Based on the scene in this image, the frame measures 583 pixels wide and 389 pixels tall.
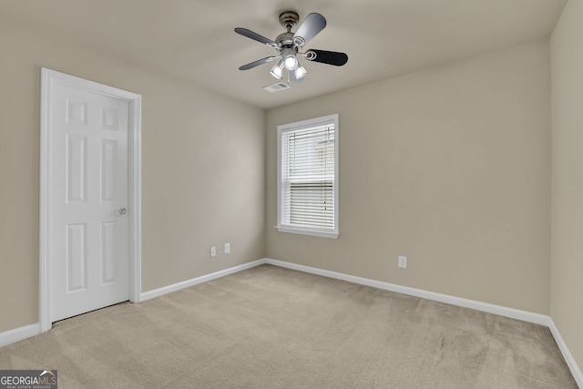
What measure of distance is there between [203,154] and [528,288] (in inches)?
149

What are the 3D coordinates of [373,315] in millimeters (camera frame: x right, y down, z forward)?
(795, 1169, 2752)

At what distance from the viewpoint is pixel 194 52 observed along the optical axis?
9.11 ft

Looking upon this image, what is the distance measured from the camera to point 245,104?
4324 millimetres

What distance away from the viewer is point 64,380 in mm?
1806

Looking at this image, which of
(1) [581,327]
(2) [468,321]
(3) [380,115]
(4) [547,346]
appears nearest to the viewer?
(1) [581,327]

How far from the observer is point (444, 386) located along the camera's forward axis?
1.77m

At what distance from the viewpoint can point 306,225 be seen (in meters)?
4.26

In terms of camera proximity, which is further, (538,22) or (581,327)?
(538,22)

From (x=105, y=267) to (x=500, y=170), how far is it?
4025 millimetres

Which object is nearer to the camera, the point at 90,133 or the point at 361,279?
the point at 90,133

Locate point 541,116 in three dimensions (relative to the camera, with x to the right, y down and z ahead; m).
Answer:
(2.23, -0.70, 2.54)

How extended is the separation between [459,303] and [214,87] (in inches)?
149

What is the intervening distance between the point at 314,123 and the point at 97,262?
3103mm

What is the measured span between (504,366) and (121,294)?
3452 mm

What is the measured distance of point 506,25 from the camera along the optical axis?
7.59 ft

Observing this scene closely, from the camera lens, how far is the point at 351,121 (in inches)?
147

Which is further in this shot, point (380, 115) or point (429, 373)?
point (380, 115)

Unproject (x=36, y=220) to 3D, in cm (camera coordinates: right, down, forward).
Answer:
(-214, 22, 240)

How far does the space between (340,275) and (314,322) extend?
129 centimetres

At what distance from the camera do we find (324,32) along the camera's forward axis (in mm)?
2438

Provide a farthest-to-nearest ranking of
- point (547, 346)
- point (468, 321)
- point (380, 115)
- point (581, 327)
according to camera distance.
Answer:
point (380, 115) > point (468, 321) > point (547, 346) > point (581, 327)

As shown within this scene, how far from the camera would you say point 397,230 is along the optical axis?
337 centimetres
